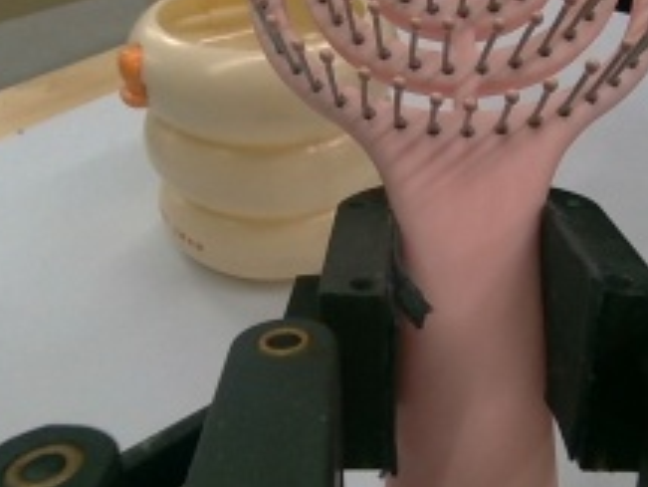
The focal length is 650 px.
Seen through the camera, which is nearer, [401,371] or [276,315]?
[401,371]

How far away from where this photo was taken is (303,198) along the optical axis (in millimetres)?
243

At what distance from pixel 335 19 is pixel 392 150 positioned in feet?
0.067

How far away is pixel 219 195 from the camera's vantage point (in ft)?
0.806

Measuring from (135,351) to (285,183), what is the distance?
84 millimetres

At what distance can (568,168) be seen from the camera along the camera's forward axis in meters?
0.326

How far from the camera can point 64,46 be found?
1558mm

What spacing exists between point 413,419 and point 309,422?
3.8cm

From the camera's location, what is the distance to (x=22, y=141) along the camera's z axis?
37.2 cm

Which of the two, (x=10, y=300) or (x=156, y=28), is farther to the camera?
(x=10, y=300)

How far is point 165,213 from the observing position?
27.8cm

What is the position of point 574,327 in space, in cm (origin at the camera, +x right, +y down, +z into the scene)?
(3.3, 1.1, 8.1)

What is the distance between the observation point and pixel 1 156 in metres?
0.361

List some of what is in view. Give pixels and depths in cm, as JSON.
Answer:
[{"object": "handle", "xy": [467, 324], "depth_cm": 9.4}, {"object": "cup", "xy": [234, 144], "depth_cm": 23.1}]

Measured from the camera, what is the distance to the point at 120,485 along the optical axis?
0.213 feet

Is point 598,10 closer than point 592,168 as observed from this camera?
Yes

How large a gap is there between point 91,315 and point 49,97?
24.2cm

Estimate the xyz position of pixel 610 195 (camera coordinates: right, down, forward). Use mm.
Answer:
(143, -24, 307)
